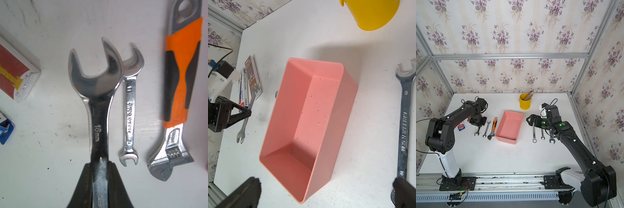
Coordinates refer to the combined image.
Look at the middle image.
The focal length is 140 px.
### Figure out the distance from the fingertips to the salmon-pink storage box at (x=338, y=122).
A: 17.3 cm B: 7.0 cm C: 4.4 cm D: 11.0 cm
A

